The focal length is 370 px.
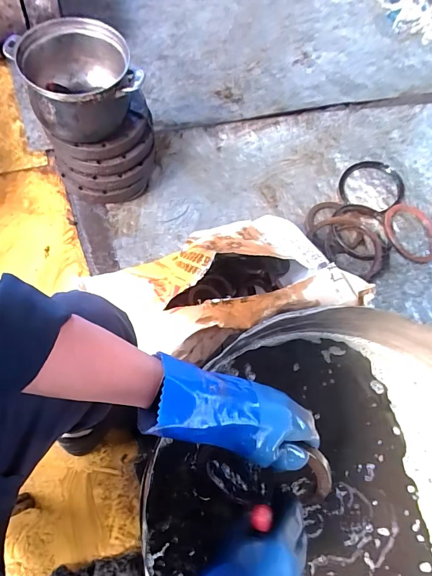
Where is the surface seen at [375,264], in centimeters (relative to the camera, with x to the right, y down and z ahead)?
(38.0, -4.2, 96.7)

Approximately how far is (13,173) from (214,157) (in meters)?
0.52

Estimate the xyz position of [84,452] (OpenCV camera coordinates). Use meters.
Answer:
(-0.278, 0.346, 0.693)

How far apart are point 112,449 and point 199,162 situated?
2.441 feet

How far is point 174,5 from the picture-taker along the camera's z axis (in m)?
1.29

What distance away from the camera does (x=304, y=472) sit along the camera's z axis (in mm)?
494

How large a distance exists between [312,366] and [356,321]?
8.9 cm

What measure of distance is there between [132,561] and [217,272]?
24.08 inches

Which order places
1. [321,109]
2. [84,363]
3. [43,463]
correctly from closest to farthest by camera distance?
[84,363] → [43,463] → [321,109]

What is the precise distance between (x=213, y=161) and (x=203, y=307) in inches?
21.72

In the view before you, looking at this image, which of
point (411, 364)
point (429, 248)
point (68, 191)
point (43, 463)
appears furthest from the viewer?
point (429, 248)

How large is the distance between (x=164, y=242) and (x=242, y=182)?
0.27 m

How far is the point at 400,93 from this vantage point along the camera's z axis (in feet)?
4.03

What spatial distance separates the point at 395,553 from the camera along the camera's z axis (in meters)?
0.46

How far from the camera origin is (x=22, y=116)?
1.05m

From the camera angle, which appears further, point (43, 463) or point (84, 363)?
point (43, 463)

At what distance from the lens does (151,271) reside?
79.2 centimetres

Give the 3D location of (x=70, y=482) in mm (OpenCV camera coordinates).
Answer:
(-304, 403, 670)

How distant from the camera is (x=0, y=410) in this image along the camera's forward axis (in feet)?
1.10

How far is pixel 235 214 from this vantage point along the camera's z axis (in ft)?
3.24

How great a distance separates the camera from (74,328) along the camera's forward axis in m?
0.31

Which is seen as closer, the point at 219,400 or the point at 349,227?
the point at 219,400

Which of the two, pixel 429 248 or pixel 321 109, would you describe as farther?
pixel 321 109
